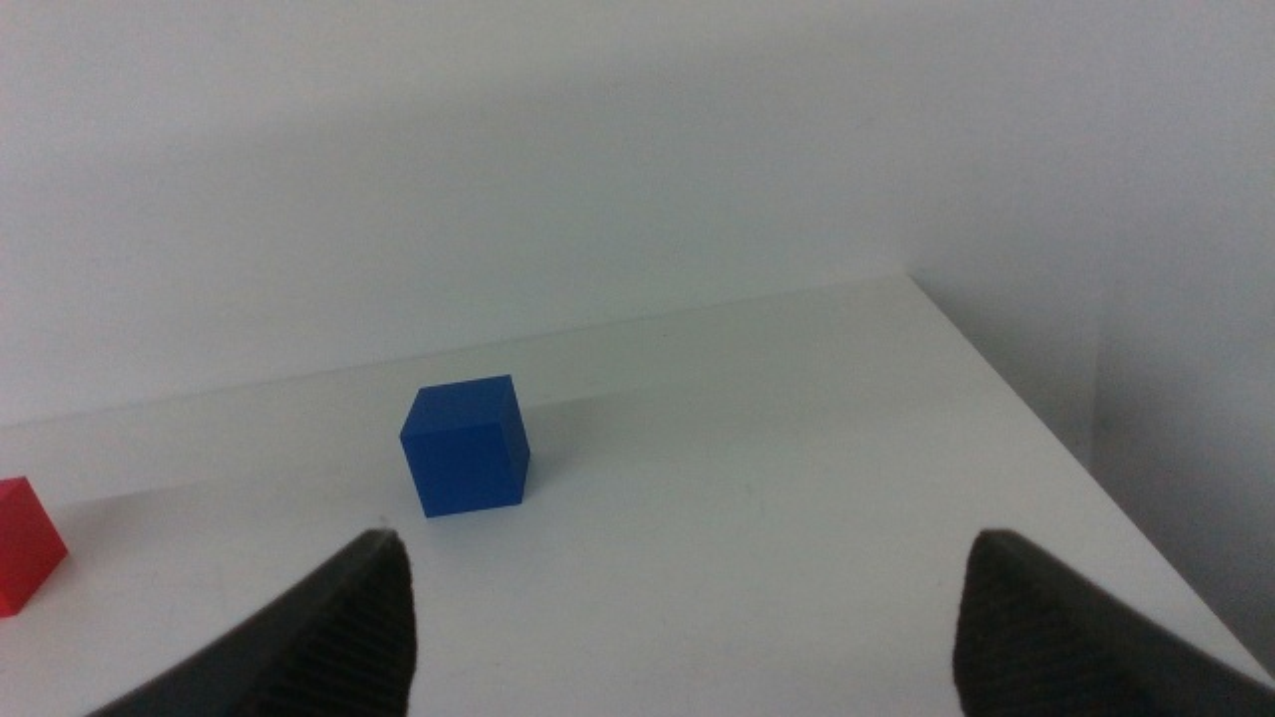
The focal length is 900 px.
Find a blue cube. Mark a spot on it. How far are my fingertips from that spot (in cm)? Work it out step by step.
Where the fingertips would meet: at (688, 597), depth ≈ 11.9 cm
Blue cube: at (463, 437), depth ≈ 44.3 cm
Forward = object depth - fingertip depth = 44.3 - 11.9 = 32.4 cm
Right of the fingertips ≈ -9.3 cm
Down from the fingertips ≈ 0.8 cm
Straight-line distance = √(forward² + right² + down²) = √(32.4² + (-9.3)² + 0.8²) = 33.7 cm
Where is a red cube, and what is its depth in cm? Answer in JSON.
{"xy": [32, 548], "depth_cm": 46.7}
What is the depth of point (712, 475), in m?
0.469
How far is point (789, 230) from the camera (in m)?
0.648
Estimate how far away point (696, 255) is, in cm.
65.3
